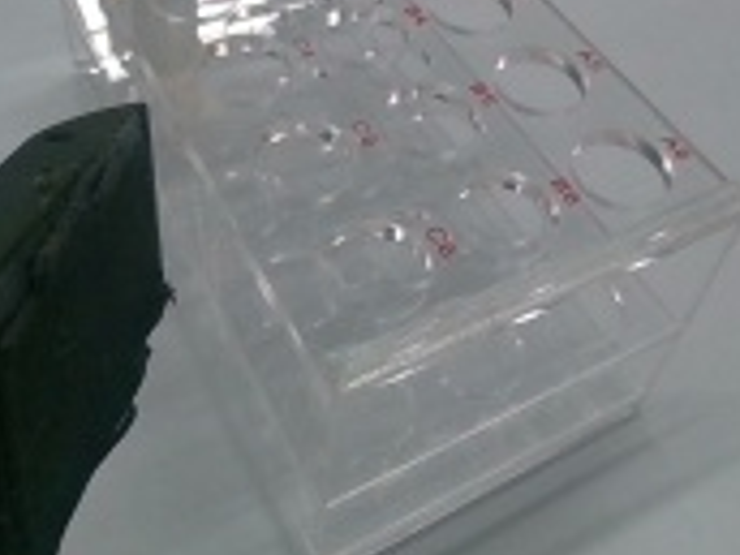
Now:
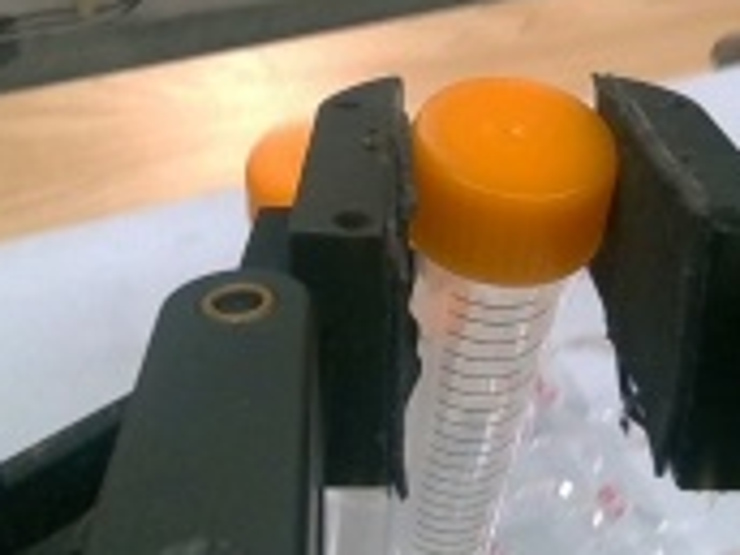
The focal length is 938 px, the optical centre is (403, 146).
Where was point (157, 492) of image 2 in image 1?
on the gripper
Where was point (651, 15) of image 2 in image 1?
out of view
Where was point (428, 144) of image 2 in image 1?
moved
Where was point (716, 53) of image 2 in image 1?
out of view
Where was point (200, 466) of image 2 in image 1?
on the gripper
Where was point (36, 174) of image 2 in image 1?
out of view
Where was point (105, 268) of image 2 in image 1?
out of view
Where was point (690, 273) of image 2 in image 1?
on the gripper
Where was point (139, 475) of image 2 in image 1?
on the gripper
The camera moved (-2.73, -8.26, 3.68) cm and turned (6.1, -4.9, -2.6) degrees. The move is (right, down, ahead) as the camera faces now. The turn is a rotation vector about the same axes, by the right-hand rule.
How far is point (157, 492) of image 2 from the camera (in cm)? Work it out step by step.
Match in image 1: it moves with the camera, so can't triangulate
Estimated depth ≈ 5.3 cm
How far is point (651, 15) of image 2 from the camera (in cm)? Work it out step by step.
Match in image 1: out of view, so can't triangulate
Estimated depth ≈ 45.1 cm
